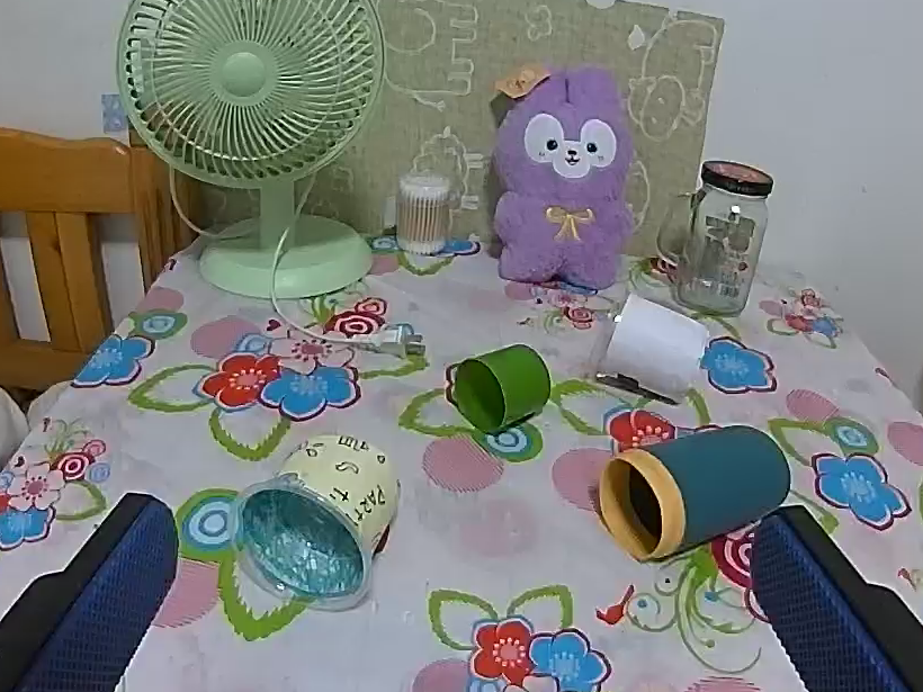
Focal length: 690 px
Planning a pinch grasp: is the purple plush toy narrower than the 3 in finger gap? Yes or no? no
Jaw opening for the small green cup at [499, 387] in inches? approximately 2.0 in
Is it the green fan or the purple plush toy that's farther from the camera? the purple plush toy
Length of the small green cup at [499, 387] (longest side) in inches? approximately 2.8 in
